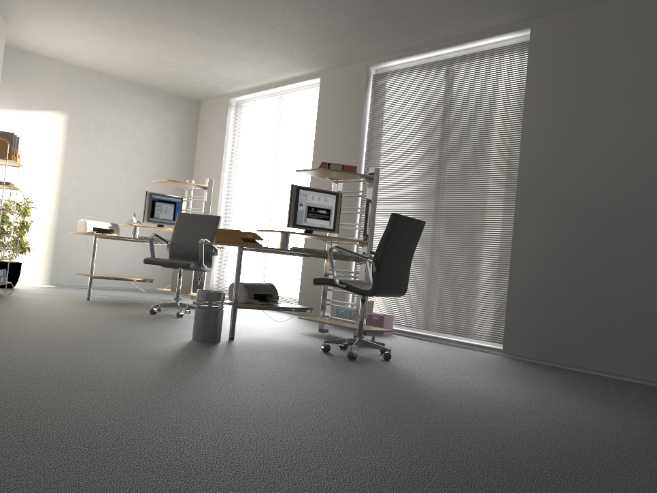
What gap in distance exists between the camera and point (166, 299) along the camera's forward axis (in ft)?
25.3

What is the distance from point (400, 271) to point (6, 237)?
5.63m

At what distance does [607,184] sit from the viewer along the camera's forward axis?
476 centimetres

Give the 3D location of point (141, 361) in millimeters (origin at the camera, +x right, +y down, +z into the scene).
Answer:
(-1055, 649, 3407)

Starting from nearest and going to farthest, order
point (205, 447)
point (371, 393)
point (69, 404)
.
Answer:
point (205, 447) < point (69, 404) < point (371, 393)

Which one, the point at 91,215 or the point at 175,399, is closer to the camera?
the point at 175,399

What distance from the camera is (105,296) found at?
735 cm

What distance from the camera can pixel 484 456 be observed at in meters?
2.22

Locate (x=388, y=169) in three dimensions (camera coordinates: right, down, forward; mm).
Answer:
(649, -833, 6564)

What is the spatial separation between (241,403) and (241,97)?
22.1ft

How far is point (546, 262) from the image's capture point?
507 cm

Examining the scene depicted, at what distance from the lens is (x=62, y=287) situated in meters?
8.14

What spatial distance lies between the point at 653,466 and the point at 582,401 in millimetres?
1221

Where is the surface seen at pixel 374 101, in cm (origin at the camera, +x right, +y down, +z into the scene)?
(52, -163, 681)

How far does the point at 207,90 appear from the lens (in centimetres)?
876

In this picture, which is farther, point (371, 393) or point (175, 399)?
point (371, 393)

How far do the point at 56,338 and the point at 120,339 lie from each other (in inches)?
15.8

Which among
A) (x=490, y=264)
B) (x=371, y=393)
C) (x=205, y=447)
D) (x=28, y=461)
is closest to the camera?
(x=28, y=461)

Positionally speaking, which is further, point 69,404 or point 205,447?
point 69,404

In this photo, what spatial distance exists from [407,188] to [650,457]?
4212 millimetres

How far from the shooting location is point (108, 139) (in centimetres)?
850

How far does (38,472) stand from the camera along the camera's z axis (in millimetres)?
1672

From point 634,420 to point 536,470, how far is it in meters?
1.30
